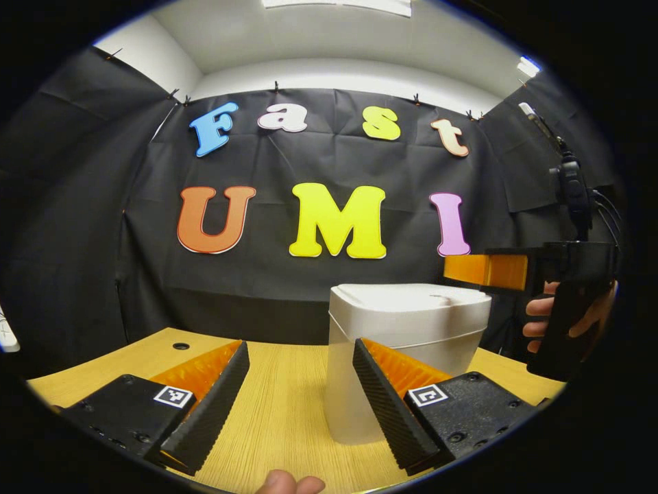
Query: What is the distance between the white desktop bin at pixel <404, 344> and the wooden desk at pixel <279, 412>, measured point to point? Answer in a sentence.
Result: My estimate is 30.4 cm.
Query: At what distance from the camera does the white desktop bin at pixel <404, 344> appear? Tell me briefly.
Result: Close to 19.9 cm.
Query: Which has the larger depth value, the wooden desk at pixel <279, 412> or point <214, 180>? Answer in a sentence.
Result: My answer is point <214, 180>.
